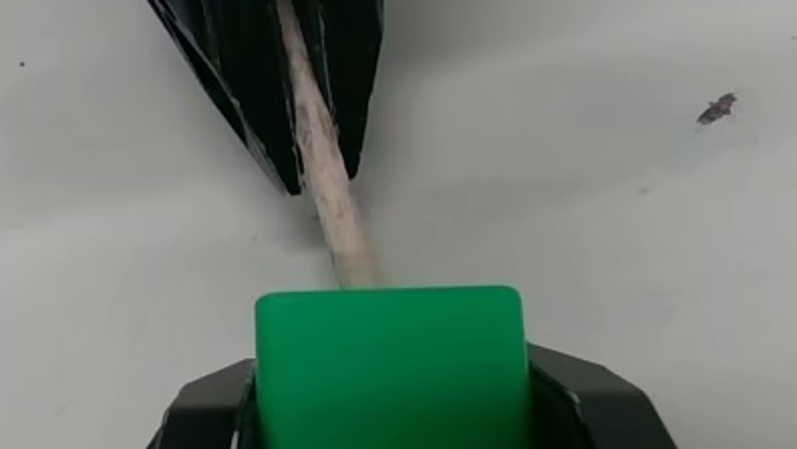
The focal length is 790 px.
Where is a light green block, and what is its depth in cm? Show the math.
Position in the image: (393, 423)
Endpoints: (262, 436), (529, 420)
Apparent span = √((529 − 262)² + (436 − 420)²) = 267 px
True span ≈ 2.6 cm
Distance from the camera = focal length × true span / apparent span = 790 × 2.6 / 267 = 7.7 cm
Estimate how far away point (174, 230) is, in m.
0.113
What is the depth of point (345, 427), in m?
0.078
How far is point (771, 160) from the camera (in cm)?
11.4
